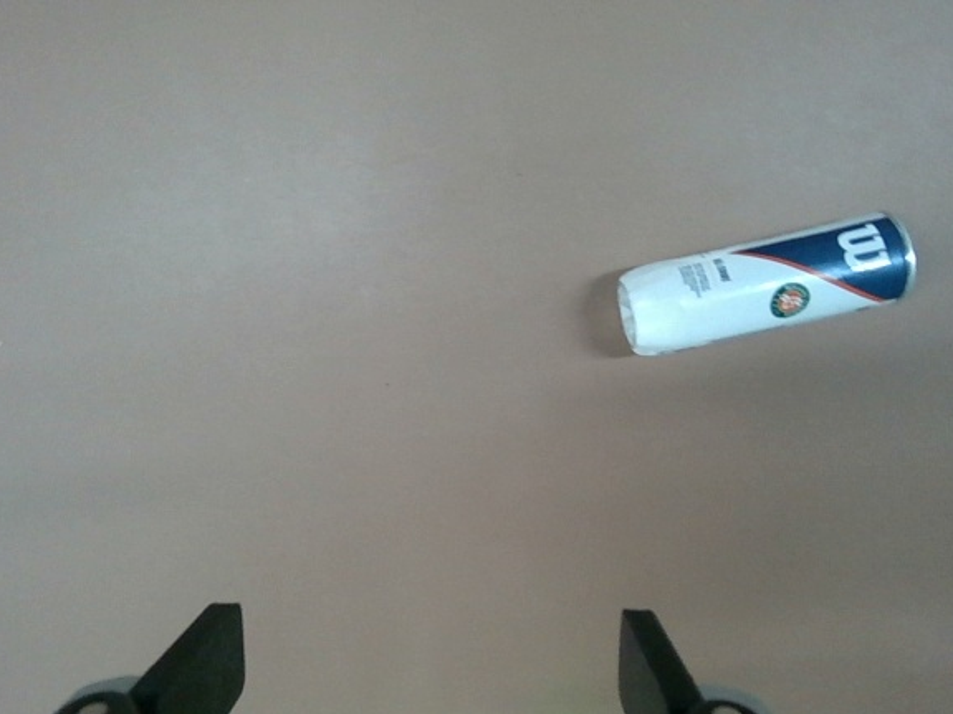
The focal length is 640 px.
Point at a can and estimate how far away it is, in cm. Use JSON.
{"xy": [849, 265], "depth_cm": 48.1}
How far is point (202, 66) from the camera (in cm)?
53.1
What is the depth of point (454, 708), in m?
0.678
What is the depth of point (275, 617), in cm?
66.0
